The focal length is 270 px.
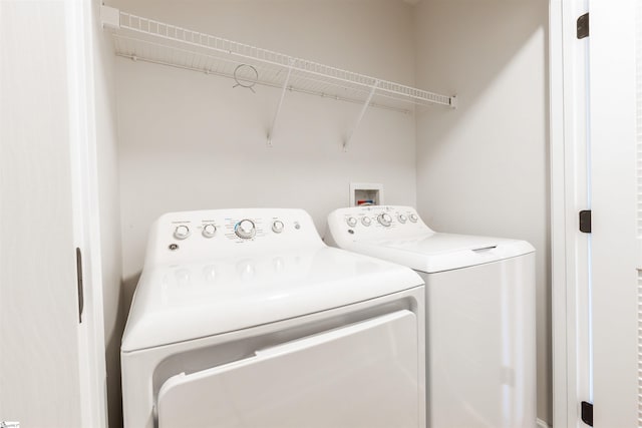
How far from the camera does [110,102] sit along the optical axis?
942mm

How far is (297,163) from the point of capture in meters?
1.54

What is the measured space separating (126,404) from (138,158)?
1016 millimetres

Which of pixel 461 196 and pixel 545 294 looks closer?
pixel 545 294

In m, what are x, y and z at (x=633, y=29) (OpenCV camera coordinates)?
(1.10, -0.65, 0.96)

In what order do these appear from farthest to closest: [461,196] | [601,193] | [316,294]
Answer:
[461,196] > [601,193] > [316,294]

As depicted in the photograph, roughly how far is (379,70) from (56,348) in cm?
200

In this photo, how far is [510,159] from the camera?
54.6 inches

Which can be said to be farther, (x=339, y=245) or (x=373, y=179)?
(x=373, y=179)

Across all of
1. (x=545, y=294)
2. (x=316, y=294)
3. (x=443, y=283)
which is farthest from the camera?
(x=545, y=294)

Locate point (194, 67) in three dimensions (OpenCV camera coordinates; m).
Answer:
(-0.59, -0.68, 1.27)

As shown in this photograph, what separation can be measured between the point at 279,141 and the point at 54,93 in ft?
3.80

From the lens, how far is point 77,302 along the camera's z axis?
0.38 meters

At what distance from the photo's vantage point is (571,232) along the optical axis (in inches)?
44.3

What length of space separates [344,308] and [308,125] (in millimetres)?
1175

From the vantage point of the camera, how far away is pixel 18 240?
1.07 feet

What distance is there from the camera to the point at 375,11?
1807 millimetres

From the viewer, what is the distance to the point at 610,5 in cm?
100

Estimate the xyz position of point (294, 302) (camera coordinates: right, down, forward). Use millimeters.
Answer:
(-59, 197, 606)

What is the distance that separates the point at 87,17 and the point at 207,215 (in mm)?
670

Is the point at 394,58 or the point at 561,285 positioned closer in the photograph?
the point at 561,285

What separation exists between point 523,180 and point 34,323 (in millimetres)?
1701

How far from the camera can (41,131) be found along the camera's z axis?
0.34 metres
